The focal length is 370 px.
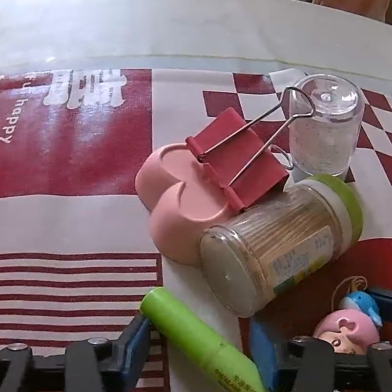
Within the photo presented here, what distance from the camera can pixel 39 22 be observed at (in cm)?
33.2

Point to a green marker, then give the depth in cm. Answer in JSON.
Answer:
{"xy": [207, 350], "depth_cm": 13.7}

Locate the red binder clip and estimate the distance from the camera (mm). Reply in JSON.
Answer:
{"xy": [237, 159], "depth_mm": 186}

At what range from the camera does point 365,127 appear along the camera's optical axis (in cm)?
27.0

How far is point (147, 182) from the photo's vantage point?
0.204 m

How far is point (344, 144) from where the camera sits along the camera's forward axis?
186 millimetres

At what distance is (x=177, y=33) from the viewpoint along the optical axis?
1.100 ft

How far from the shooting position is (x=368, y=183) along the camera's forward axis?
0.230m

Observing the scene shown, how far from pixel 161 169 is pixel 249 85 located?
13.8 cm

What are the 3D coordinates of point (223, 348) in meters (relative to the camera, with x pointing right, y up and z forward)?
(0.011, -0.060, 0.137)

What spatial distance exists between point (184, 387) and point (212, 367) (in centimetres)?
2.7

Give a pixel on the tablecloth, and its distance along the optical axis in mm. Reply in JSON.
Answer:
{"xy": [41, 145], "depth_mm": 225}

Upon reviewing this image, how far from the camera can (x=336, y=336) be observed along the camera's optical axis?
5.66 inches

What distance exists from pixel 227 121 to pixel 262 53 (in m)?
0.175

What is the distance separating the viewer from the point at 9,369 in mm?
79

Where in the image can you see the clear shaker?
[325, 125]

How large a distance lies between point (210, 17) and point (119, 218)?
0.896 ft

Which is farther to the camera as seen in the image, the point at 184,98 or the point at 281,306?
the point at 184,98

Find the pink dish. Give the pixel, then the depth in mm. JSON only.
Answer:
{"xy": [173, 208], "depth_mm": 183}

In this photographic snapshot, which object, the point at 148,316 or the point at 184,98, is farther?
the point at 184,98

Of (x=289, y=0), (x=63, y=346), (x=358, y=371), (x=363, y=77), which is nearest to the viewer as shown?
(x=358, y=371)

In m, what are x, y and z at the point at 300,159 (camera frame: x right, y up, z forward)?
(0.059, 0.021, 0.202)
